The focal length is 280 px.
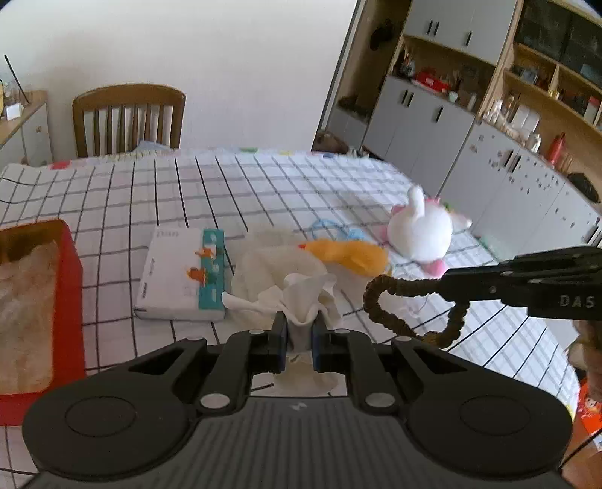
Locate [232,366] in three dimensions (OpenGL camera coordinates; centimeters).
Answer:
(-1.9, -3.4, -7.6)

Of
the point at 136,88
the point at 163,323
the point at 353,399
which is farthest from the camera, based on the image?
the point at 136,88

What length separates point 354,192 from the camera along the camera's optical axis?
0.520m

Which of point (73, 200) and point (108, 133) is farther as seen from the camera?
point (108, 133)

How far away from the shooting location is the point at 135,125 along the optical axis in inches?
33.34

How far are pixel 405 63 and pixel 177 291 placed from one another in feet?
9.169

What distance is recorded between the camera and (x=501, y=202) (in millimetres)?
1590

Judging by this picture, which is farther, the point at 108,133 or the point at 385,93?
the point at 385,93

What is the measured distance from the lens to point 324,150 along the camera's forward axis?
2671 mm

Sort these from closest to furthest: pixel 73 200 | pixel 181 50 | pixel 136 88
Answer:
pixel 73 200 < pixel 136 88 < pixel 181 50

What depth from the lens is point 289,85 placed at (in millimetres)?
1129

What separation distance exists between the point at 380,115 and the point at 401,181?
209.2 cm

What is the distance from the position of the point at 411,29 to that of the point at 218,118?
205.1cm

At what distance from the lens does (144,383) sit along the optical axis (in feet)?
0.199

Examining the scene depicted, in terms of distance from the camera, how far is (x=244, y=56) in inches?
37.07

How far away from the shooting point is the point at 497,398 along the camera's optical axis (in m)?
0.050

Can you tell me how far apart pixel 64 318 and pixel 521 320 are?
0.607 m

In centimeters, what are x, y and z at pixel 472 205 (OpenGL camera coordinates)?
(130.5, 33.4, -180.0)

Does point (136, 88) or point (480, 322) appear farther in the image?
point (136, 88)

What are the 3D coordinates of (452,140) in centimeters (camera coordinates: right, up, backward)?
(118.7, 84.8, -182.4)

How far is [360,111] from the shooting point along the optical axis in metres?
2.599

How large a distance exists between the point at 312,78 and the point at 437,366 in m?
1.370

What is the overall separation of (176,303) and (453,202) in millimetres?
2197
